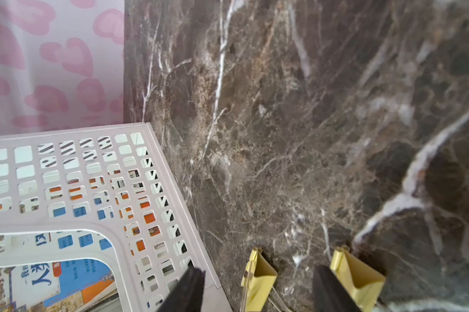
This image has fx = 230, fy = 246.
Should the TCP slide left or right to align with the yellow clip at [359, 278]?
Right, that's it.
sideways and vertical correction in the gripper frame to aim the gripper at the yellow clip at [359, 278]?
It's 5.3cm right and 2.1cm down.
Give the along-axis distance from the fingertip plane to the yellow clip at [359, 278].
Estimated 1.7cm.
